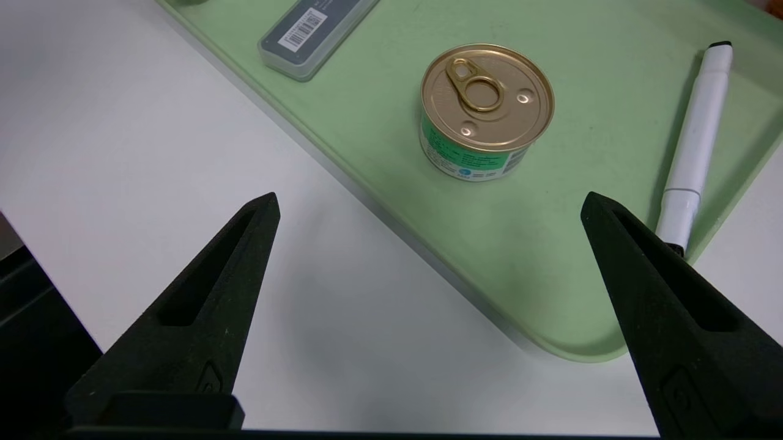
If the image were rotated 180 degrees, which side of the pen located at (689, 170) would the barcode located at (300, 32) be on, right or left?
right
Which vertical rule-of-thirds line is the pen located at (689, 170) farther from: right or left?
left
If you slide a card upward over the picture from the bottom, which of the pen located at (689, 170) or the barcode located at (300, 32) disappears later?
the barcode
